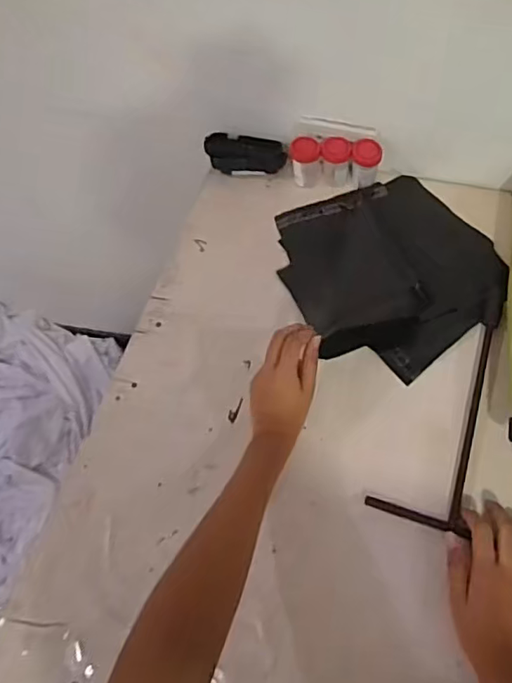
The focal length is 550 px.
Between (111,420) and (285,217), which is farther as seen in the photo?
(285,217)

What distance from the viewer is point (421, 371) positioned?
0.655 metres

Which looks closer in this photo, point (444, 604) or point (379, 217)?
point (444, 604)

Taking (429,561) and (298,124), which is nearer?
(429,561)

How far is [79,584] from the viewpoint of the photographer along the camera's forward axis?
60.8cm

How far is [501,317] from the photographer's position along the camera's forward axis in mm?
655

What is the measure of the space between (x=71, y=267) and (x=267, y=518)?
1262 millimetres

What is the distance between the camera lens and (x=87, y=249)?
5.476 ft

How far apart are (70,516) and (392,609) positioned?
0.327m

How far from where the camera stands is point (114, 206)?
1.648 meters

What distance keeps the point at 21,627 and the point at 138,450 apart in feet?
0.551

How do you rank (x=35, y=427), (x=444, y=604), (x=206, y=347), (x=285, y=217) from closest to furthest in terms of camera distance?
1. (x=444, y=604)
2. (x=206, y=347)
3. (x=285, y=217)
4. (x=35, y=427)

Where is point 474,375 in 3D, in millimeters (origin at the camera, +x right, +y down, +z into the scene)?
(266, 39, 637)

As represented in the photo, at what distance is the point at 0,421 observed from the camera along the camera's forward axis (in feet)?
4.899

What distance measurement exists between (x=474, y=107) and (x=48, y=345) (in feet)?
4.267

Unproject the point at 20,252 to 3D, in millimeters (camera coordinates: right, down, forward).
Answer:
(-638, -280, 1736)

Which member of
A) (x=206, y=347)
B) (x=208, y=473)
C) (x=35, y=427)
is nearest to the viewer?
(x=208, y=473)

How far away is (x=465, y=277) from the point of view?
70.2 cm

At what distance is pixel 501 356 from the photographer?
0.642m

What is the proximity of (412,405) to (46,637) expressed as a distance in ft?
1.321

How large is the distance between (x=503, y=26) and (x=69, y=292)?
1.368m

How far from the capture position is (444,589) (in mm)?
546

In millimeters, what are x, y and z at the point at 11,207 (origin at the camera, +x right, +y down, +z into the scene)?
(-639, -391, 1655)
